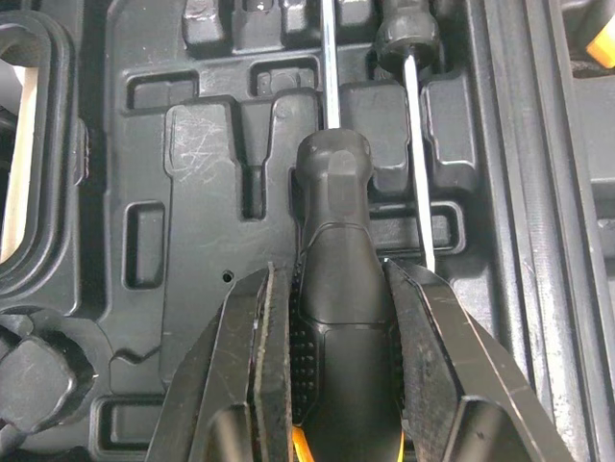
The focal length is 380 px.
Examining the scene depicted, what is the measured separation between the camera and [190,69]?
140mm

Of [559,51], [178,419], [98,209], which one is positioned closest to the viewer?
[178,419]

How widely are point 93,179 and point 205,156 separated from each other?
4.3cm

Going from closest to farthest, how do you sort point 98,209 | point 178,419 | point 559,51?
point 178,419
point 559,51
point 98,209

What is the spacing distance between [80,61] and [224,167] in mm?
69

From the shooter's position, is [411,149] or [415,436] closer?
[415,436]

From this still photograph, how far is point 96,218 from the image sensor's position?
0.13m

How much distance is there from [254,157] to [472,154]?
0.07m

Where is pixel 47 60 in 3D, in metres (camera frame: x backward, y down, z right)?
(-0.128, -0.059, -0.090)

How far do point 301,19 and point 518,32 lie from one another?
0.225ft

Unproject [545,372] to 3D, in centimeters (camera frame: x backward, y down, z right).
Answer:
(-9.6, 3.5, 6.0)

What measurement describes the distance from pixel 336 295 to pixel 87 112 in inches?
4.50

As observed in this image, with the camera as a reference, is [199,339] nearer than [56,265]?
Yes

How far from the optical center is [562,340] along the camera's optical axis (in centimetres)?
9.6

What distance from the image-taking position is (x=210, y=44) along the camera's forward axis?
13.5cm

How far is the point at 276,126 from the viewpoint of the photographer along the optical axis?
0.12m

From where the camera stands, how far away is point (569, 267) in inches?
3.87

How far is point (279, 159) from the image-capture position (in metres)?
0.12

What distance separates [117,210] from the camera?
0.438 feet

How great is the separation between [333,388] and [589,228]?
0.261ft

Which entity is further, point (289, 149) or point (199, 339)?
point (289, 149)

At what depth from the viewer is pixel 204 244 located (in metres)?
0.12

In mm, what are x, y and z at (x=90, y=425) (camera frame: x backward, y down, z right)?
(-122, 63, -71)
